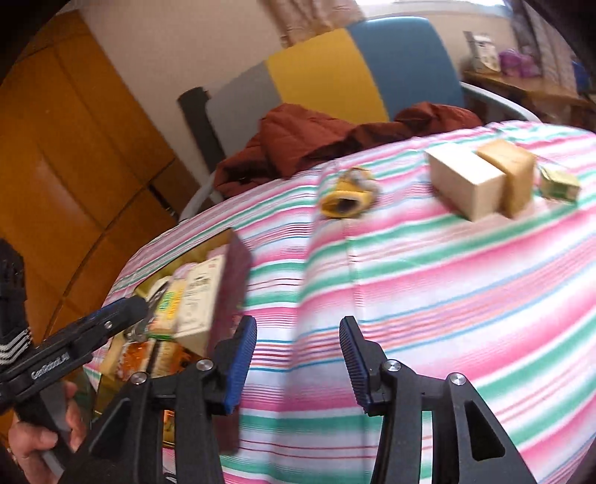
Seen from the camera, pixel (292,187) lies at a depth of 41 centimeters.
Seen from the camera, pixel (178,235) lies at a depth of 58 centimeters.
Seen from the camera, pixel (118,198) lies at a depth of 87 centimeters.
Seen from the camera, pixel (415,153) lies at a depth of 32 centimeters.
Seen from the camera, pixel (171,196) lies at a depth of 121 centimeters.
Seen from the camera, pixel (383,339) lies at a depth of 16 centimeters.
